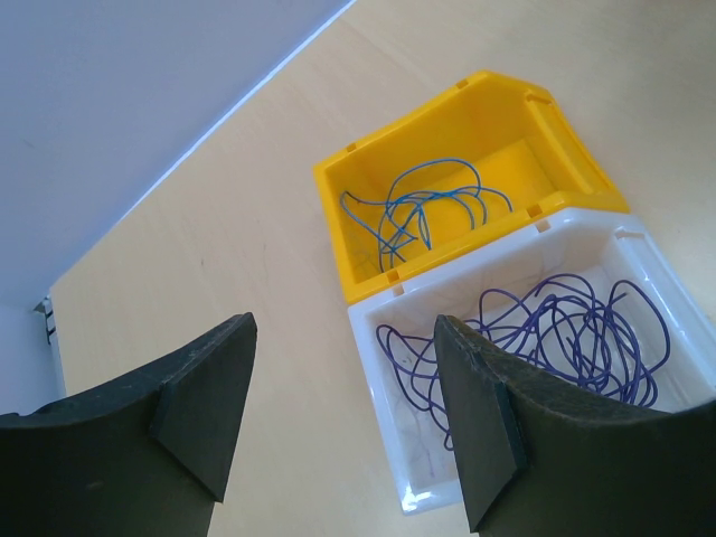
- The yellow bin at (500, 123) right of the gripper?
= Yes.
- Robot, how far forward along the approach axis is the yellow bin at (500, 123) from your fingertips? Measure in m. Leave out the unit.
= 0.213
- How far ahead of the fingertips is the white rectangular plastic bin at (602, 246), measured along the gripper's pointing direction? Measure in m. Leave out the unit.
= 0.097
- is the gripper right of the white rectangular plastic bin at (602, 246)
= No.
